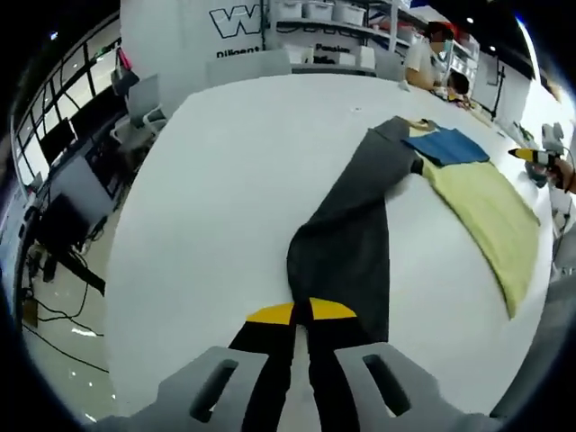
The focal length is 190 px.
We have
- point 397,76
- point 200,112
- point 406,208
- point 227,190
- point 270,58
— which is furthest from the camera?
point 397,76

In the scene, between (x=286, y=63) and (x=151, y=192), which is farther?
(x=286, y=63)

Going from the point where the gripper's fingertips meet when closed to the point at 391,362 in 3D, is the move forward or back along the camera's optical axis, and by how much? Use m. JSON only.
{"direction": "back", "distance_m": 0.079}

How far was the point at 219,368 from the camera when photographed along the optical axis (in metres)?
0.048

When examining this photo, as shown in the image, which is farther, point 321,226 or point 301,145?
point 301,145

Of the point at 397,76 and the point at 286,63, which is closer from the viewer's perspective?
the point at 286,63

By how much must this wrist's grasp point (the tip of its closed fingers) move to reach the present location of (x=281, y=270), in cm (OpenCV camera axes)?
(-0.7, -0.6, 2.8)

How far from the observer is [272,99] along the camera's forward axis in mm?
442

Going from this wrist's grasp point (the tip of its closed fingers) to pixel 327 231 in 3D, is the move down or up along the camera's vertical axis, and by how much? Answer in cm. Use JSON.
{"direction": "up", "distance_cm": 3.6}

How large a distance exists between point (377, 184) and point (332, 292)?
13.5 cm

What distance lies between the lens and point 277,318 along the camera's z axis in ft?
0.287

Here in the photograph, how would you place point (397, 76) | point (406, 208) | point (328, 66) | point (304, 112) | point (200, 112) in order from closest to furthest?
1. point (406, 208)
2. point (304, 112)
3. point (200, 112)
4. point (397, 76)
5. point (328, 66)

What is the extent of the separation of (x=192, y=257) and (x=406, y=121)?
475 mm

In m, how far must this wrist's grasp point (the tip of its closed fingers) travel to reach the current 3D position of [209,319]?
0.071

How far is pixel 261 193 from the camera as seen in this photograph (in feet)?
0.688

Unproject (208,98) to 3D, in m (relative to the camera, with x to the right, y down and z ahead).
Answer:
(-0.296, -0.412, 0.533)

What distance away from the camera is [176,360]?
99 millimetres

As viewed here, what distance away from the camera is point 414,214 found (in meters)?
0.182

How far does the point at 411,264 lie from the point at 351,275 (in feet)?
0.209

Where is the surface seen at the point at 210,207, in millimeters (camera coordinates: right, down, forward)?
(-92, -9, 199)

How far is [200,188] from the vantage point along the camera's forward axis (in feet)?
0.723

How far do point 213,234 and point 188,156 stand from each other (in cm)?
18.3

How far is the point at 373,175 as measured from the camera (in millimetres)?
210

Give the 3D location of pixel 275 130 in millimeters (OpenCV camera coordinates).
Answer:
(-29, -150, 310)

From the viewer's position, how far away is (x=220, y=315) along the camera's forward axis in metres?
0.127

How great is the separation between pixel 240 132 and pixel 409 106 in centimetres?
54.4

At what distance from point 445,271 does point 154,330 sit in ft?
0.911
